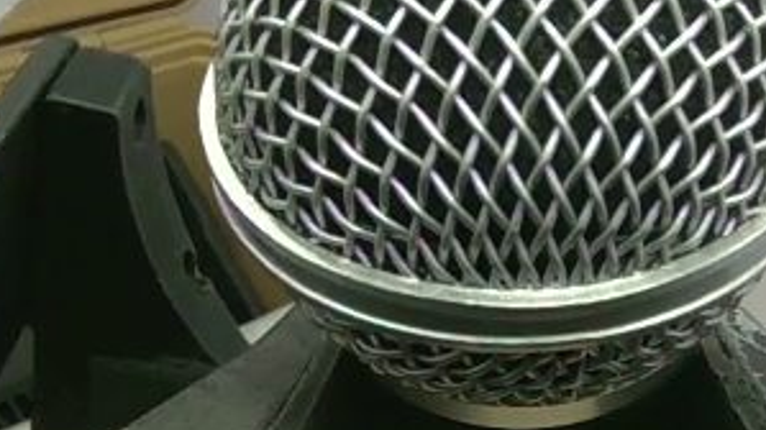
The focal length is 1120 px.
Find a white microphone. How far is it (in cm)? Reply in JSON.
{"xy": [521, 85], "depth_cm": 7.7}
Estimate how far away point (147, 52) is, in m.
0.561
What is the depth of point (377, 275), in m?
0.082
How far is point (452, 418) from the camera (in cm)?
9.8
